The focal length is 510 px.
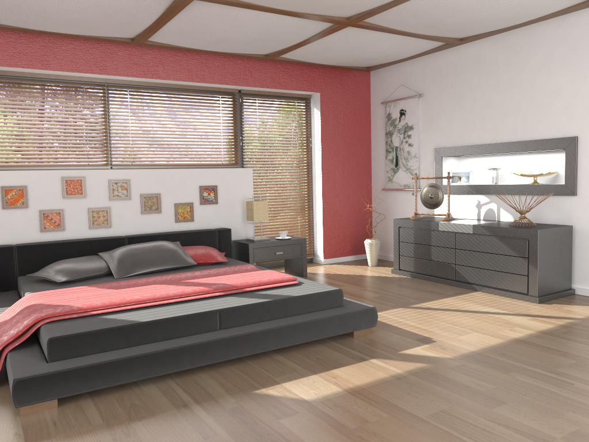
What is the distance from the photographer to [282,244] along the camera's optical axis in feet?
17.7

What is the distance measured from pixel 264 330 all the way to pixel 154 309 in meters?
0.68

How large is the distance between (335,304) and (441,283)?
1.95 metres

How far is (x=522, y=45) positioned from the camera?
4.76m

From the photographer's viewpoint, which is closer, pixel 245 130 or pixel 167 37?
pixel 167 37

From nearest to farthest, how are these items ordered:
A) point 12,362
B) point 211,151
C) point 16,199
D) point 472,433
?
1. point 472,433
2. point 12,362
3. point 16,199
4. point 211,151

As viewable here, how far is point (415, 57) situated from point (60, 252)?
411 centimetres

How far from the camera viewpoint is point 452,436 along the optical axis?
209cm

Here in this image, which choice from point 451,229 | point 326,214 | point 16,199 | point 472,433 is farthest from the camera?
point 326,214

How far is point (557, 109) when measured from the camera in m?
4.52

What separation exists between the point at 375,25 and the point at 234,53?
156 centimetres

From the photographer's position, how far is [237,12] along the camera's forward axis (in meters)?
3.94

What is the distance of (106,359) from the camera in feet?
8.41

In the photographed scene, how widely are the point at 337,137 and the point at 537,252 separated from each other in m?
2.93

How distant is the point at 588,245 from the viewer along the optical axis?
4.36 meters

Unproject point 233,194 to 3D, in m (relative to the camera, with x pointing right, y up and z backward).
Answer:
(-0.66, 0.29, -5.54)

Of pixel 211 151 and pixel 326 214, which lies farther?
pixel 326 214

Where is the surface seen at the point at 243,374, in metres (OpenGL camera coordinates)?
(-0.28, -0.85, -2.81)

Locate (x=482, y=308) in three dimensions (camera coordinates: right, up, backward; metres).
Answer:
(1.50, -0.70, -4.08)

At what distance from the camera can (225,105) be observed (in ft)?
19.0

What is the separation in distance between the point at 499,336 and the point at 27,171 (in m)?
4.04

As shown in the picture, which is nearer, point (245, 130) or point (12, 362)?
point (12, 362)

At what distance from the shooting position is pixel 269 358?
3049 mm
